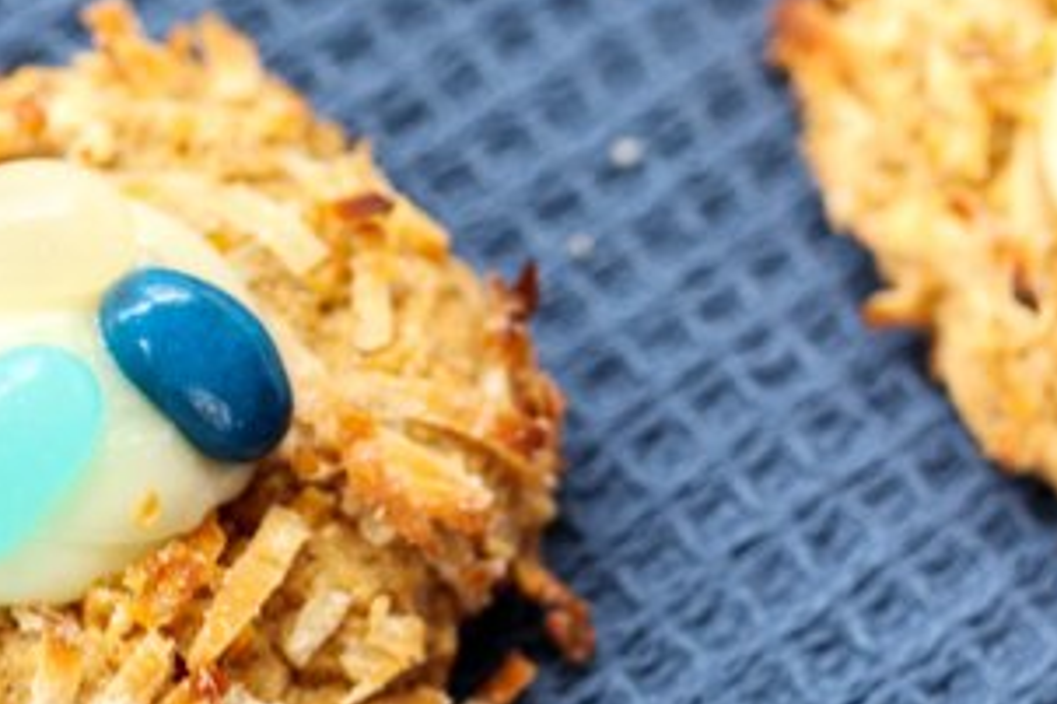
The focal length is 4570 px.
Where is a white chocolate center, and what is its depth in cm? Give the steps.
Location: (15, 302)
Endpoints: (1, 166), (68, 597)
Span in the image = √((68 - 1)² + (597 - 166)²) = 436 px
Physical span ≈ 2.9 cm
Distance = focal length × physical span / span in the image = 4570 × 2.9 / 436 = 30.4 cm
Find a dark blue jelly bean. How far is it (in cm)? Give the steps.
Location: (201, 362)
Endpoints: (120, 278), (278, 443)
Span in the image = √((278 - 120)² + (443 - 278)²) = 228 px
Physical span ≈ 1.5 cm
Distance = focal length × physical span / span in the image = 4570 × 1.5 / 228 = 30.1 cm
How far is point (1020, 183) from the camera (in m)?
0.325
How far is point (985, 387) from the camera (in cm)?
32.9
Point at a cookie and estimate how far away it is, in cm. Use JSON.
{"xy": [75, 488], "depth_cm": 30.1}
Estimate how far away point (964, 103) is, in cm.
32.7
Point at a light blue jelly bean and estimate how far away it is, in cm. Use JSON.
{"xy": [1, 453], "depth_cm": 29.9}
